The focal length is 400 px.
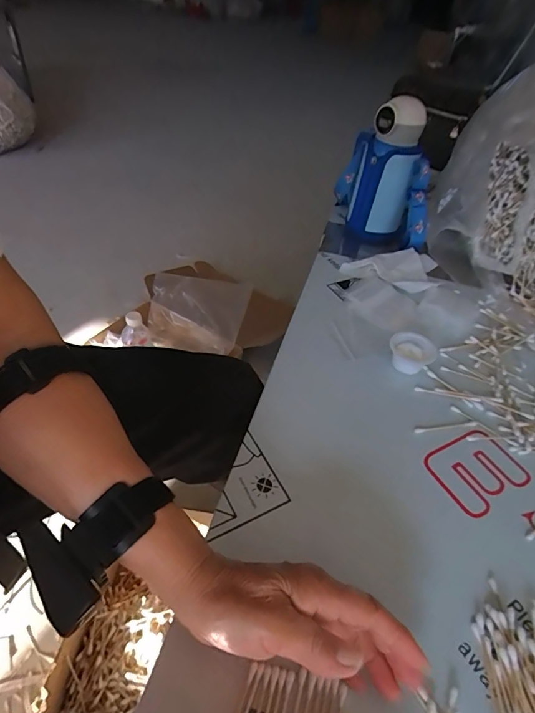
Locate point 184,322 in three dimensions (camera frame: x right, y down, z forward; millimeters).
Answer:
(-223, -92, 1084)

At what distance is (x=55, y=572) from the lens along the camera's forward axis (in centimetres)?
24.7

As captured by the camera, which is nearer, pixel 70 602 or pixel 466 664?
pixel 70 602

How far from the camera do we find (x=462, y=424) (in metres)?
0.432

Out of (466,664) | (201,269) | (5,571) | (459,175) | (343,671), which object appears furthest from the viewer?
(201,269)

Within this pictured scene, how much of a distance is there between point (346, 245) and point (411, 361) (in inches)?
13.14

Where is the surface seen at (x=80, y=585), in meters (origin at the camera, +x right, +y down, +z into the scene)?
(-0.114, 0.139, 0.244)

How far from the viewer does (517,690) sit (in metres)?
0.267

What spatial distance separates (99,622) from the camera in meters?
0.595

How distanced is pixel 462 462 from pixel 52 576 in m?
0.360

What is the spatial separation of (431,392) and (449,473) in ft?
0.331

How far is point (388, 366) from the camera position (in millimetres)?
478

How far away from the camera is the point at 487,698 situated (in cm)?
26.9

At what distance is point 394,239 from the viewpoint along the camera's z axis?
2.300 feet

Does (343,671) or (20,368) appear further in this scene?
(20,368)

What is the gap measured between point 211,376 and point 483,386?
0.315 meters

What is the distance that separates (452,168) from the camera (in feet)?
2.157

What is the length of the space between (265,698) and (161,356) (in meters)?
0.303

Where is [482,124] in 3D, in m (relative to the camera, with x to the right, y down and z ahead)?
(0.337, -0.364, 0.630)

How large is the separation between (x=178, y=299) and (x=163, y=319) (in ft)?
0.233

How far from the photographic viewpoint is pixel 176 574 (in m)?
0.243

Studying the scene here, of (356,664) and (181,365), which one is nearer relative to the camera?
(356,664)

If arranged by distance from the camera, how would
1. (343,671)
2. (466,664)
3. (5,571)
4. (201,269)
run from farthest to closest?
(201,269) > (5,571) > (466,664) > (343,671)
